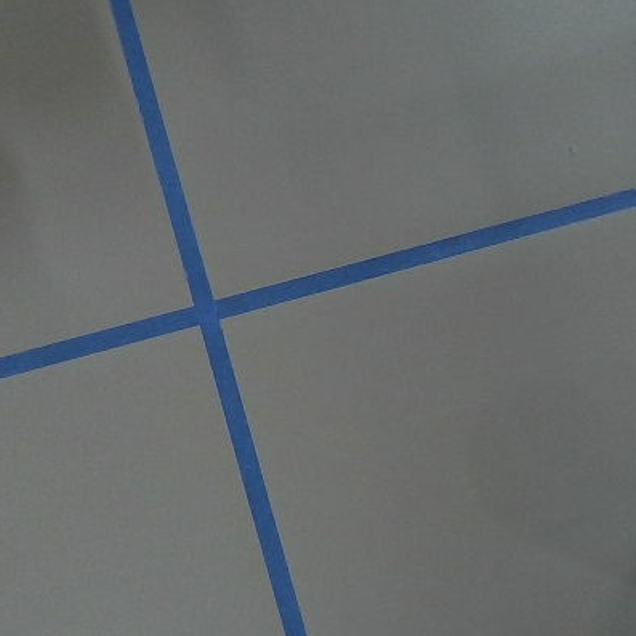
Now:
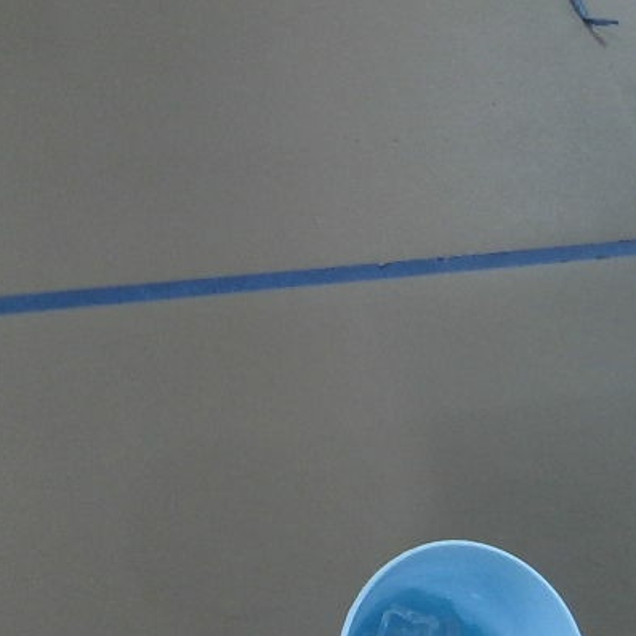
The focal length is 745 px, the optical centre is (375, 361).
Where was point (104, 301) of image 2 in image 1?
[403, 266]
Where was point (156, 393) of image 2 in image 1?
[465, 346]
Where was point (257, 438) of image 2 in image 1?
[554, 374]
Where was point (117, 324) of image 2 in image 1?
[419, 286]
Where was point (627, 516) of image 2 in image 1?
out of view
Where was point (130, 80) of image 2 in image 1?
[368, 13]
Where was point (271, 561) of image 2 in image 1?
[582, 475]
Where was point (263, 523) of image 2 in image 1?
[571, 445]
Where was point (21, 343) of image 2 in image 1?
[345, 316]
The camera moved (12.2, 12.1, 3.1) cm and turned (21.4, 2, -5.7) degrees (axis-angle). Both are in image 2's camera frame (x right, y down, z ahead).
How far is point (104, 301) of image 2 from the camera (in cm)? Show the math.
Match in image 1: (403, 266)
Lens distortion: small
Corrected for the turn = (403, 266) rotated by (-21.4, -2, 5.7) degrees = (372, 550)
Disparity in x = 372 - 104 = 268 px
Pixels from centre = 372 - 375 = -3 px
Depth = (focal length * move right - pixels from centre * move ahead) / disparity = (745 * 12.2 - (-3) * 3.1) / 268 = (9089 - (-9.3)) / 268 = 9098.3 / 268 = 33.9 cm
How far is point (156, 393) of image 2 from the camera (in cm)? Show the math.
Match in image 1: (465, 346)
Lens distortion: small
Corrected for the turn = (465, 346) rotated by (-21.4, -2, 5.7) degrees = (430, 643)
Disparity in x = 430 - 156 = 274 px
Pixels from centre = 430 - 375 = 55 px
Depth = (focal length * move right - pixels from centre * move ahead) / disparity = (745 * 12.2 - 55 * 3.1) / 274 = (9089 - 170.5) / 274 = 8918.5 / 274 = 32.5 cm
